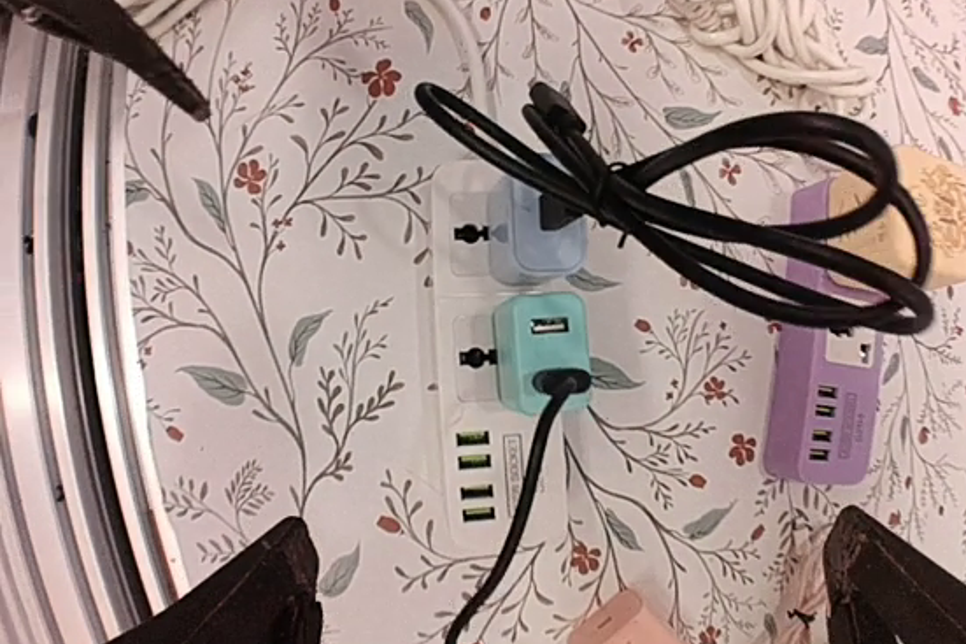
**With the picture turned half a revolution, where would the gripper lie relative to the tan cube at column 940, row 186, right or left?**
Right

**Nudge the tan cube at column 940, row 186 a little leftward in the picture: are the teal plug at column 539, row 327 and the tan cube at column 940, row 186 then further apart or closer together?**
Closer together

